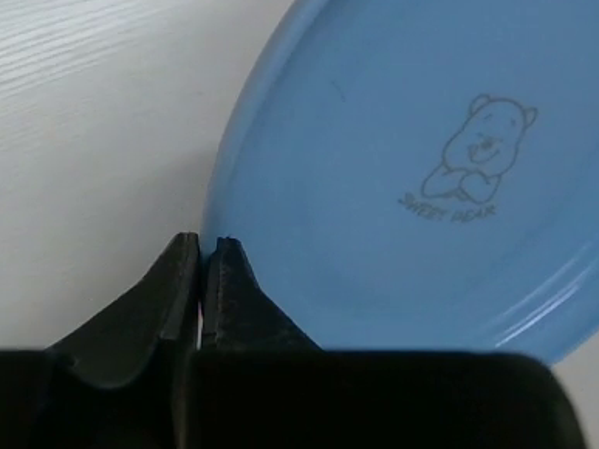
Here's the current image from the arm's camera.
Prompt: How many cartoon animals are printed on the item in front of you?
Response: one

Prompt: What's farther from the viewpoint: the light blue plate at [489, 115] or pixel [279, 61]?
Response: The light blue plate at [489, 115].

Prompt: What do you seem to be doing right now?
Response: gripping a blue plate by its rim

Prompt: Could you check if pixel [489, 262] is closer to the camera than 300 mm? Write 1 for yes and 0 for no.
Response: 1

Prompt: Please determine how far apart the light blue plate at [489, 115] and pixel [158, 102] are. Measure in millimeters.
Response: 206 mm.

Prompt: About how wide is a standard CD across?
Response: A standard CD is about 12 centimetres across.

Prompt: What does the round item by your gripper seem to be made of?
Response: smooth plastic, it seems

